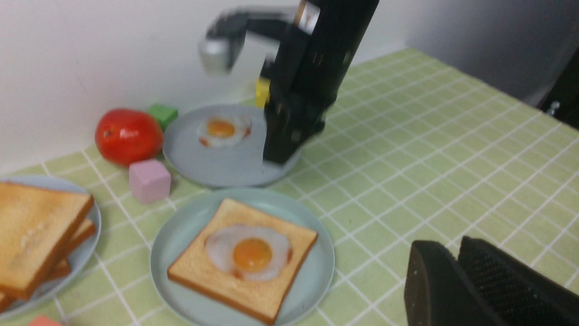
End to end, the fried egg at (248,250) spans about 3.6 inches.
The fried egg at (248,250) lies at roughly 16.7 inches from the camera.
